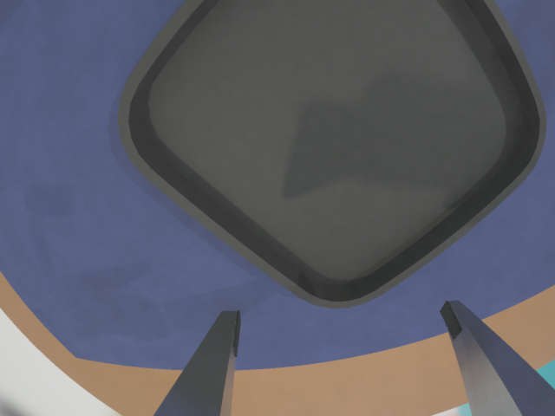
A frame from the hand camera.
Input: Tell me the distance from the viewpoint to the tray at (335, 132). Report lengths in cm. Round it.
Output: Around 14 cm
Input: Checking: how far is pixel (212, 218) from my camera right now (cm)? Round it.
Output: Around 15 cm
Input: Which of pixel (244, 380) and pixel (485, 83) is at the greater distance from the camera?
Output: Pixel (244, 380)
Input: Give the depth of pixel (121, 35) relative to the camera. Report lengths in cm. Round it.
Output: Around 12 cm
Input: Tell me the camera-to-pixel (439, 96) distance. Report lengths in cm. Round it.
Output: Around 13 cm
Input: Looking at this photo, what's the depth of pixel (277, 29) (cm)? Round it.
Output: Around 12 cm
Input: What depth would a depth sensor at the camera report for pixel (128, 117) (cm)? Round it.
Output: Around 13 cm
